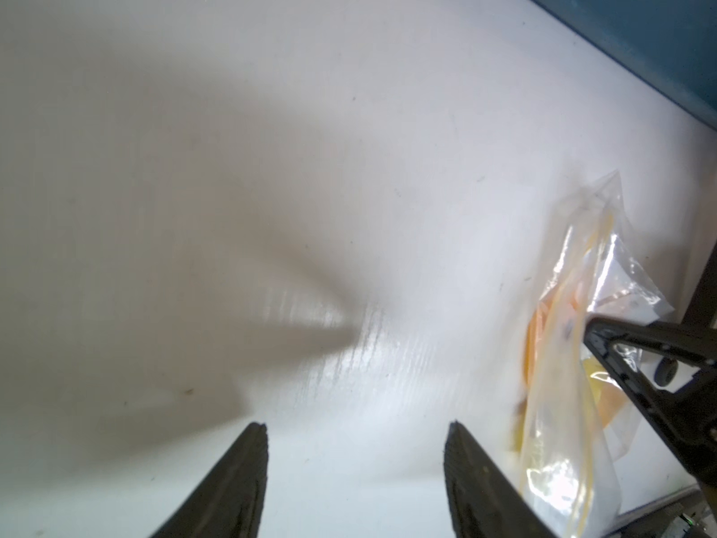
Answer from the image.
At what distance from the camera does point (170,431) appear (centimetres)? Return JSON.
Answer: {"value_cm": 9.7}
Which lies at a shorter distance from the camera: point (639,406) or point (446,248)? Return JSON.
Answer: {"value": "point (446,248)"}
Quick one: point (685,260) or point (367,182), which is farther out from the camera? Return JSON.
Answer: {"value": "point (685,260)"}
